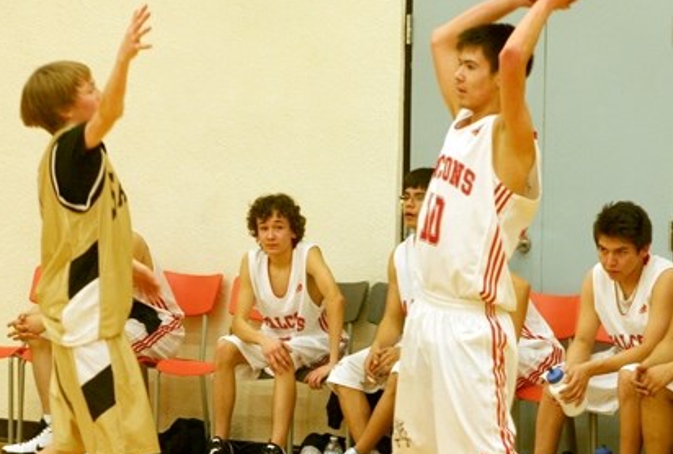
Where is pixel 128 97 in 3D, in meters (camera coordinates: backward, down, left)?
(-16.84, -0.71, 1.14)

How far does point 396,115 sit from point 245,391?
5.68ft

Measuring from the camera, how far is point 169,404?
16489 mm

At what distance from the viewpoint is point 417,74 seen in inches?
609

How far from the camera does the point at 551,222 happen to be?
15.0 meters

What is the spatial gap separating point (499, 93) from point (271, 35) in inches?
299

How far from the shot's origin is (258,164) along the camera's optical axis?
16.1m

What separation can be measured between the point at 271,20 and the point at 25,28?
1.81 meters

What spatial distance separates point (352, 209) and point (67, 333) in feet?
23.7

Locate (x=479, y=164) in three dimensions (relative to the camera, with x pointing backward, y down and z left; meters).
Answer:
(-8.35, -0.17, -0.39)

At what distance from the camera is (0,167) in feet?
57.0

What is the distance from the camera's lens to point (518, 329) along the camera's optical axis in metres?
13.3

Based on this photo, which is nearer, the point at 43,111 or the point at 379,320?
the point at 43,111

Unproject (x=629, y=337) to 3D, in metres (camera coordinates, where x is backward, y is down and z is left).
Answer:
(-13.48, 0.48, -1.28)

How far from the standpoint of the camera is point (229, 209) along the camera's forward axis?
53.4 ft

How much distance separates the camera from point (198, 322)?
53.4 feet

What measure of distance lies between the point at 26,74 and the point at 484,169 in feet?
30.1

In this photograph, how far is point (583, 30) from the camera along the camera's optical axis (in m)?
14.8

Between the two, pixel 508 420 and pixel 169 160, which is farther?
pixel 169 160

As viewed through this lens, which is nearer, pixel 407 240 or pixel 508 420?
pixel 508 420

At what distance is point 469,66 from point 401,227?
696 centimetres
